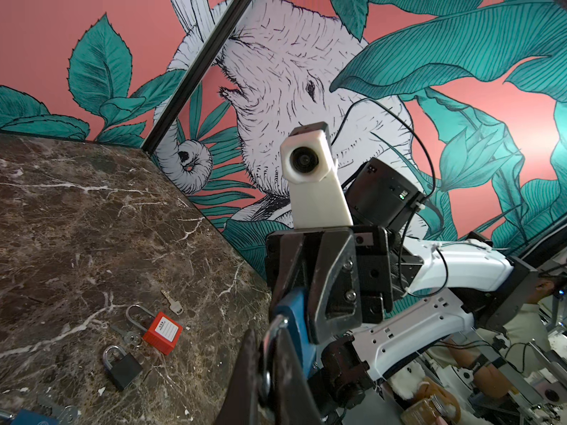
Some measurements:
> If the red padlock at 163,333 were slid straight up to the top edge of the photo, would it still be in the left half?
Yes
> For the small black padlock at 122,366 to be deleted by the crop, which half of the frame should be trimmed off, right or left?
Left
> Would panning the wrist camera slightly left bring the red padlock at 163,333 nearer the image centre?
Yes
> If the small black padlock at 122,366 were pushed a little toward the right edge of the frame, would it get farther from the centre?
No
